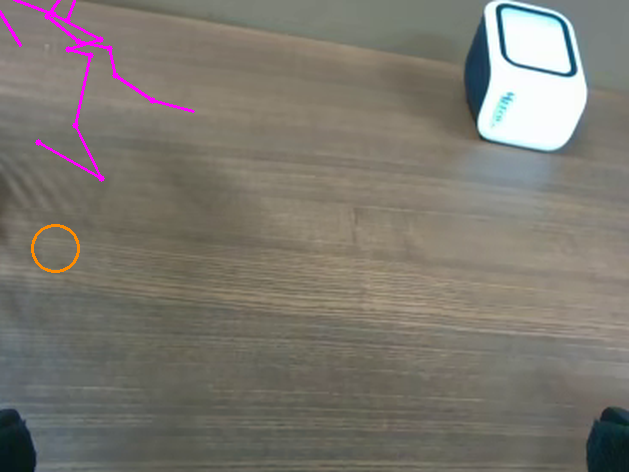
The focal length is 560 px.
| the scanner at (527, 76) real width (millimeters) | 111 |
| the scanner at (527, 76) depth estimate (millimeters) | 466 |
